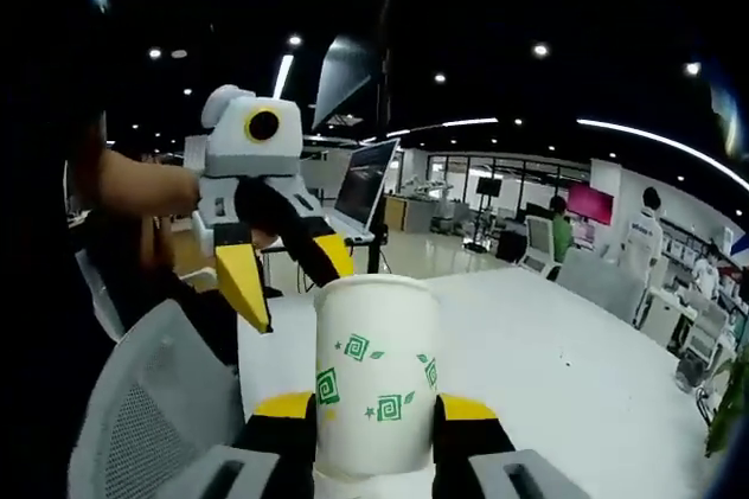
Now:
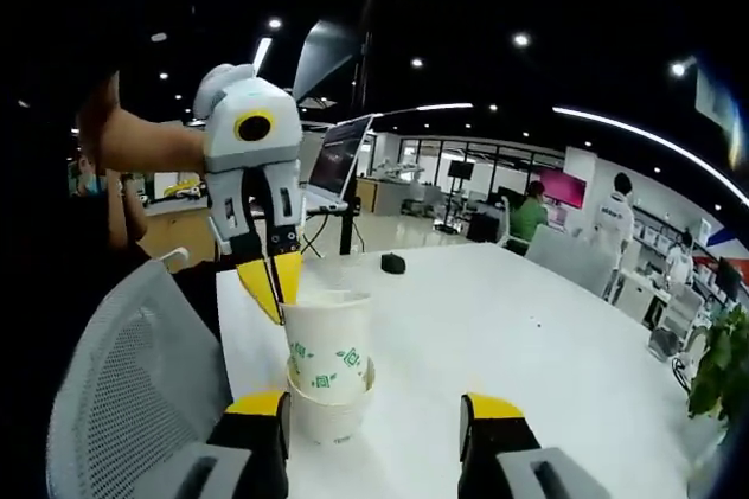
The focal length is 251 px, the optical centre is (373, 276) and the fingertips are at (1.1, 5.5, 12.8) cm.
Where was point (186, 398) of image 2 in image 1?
[200, 435]
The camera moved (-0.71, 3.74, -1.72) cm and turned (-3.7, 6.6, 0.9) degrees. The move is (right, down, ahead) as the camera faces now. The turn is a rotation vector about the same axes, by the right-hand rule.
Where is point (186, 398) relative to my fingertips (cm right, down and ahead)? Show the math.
Match in image 1: (200, 435)
Lens distortion: too large to triangulate
Depth ≈ 19.1 cm
Right of the camera ≈ -20.3 cm
Down from the camera ≈ 13.3 cm
Offset = (right, down, depth) - fingertips = (-20.3, 13.3, 19.1) - (1.1, 5.5, 12.8) = (-21.4, 7.8, 6.3) cm
Between the fingers? no
